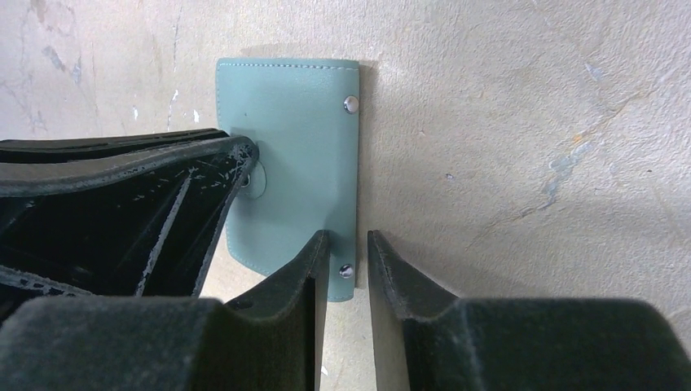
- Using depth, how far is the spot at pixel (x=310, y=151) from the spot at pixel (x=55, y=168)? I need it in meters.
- About 0.084m
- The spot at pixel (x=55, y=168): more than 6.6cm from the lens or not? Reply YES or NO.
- YES
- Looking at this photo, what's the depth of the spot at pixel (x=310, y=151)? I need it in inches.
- About 5.9in
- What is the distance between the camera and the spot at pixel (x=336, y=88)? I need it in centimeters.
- About 13.6cm
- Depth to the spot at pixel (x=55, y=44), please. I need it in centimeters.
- About 28.5cm
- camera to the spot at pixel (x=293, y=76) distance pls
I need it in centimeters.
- About 14.3cm
